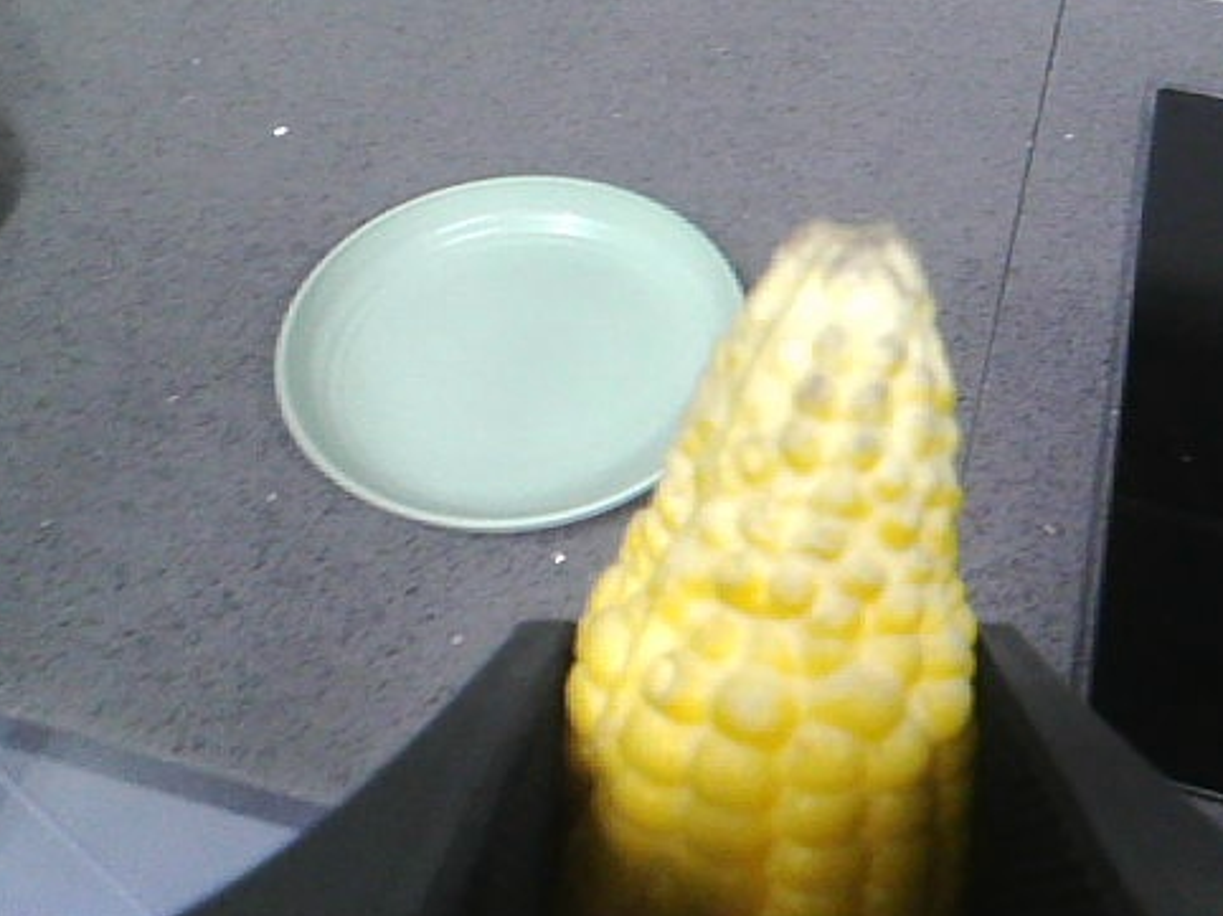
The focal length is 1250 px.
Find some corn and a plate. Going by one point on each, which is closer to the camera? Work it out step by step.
Corn: pixel (775, 696), depth ≈ 9.5 cm
Plate: pixel (493, 359), depth ≈ 55.9 cm
Comparison: 9.5 < 55.9
Closer: corn
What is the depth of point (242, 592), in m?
0.488
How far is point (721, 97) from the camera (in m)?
0.694
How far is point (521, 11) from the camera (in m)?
0.738
